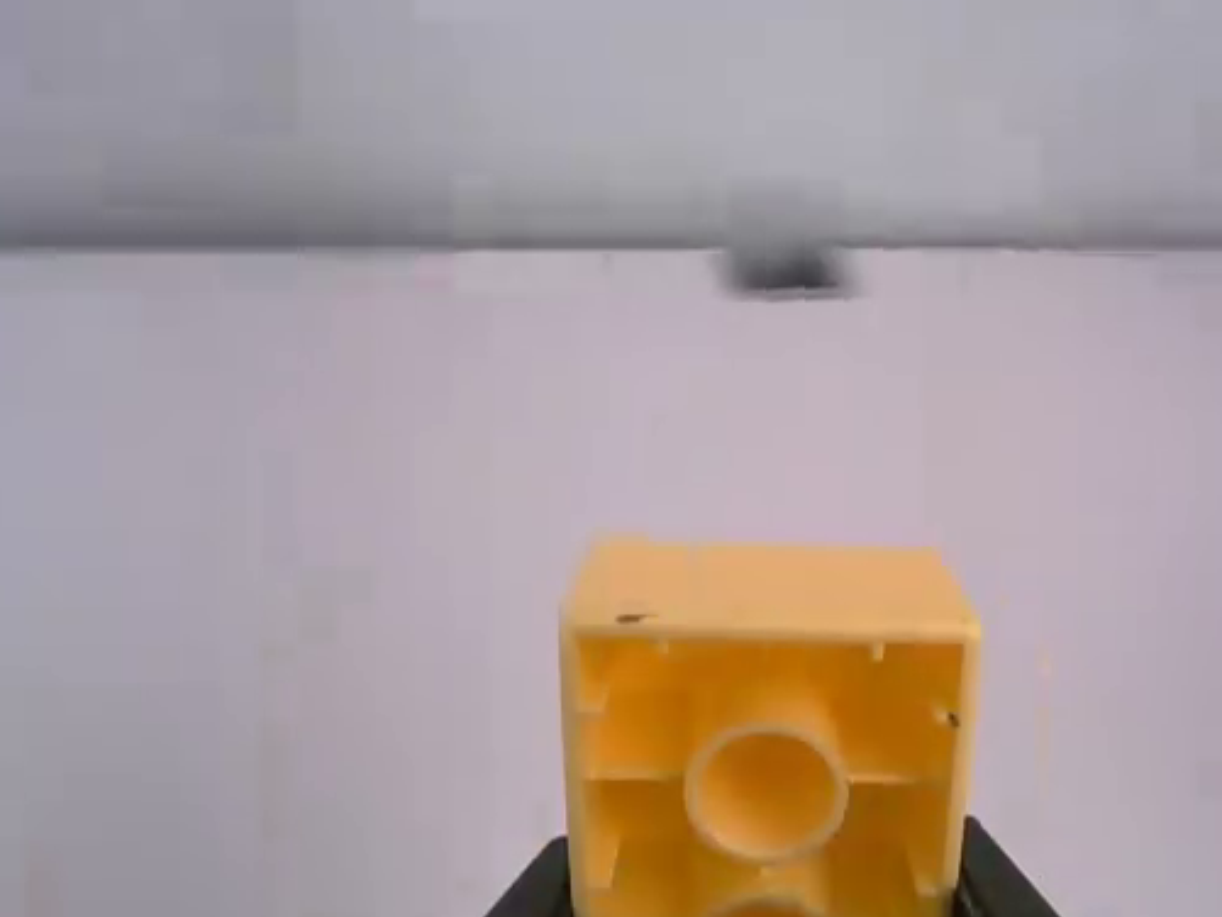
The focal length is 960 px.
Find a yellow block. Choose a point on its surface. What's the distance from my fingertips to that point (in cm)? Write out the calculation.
Where the fingertips would meet: at (752, 881), depth: about 9.5 cm
Yellow block: at (771, 698), depth: about 7.9 cm
Ahead = object depth - fingertip depth = 7.9 - 9.5 = -1.6 cm
Right of the fingertips: about 0.2 cm
Down from the fingertips: about -2.1 cm
Distance = sqrt(ahead^2 + right^2 + down^2) = sqrt((-1.6)^2 + 0.2^2 + (-2.1)^2) = 2.6 cm
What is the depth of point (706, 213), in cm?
46.9
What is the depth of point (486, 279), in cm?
40.6
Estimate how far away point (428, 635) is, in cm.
32.9
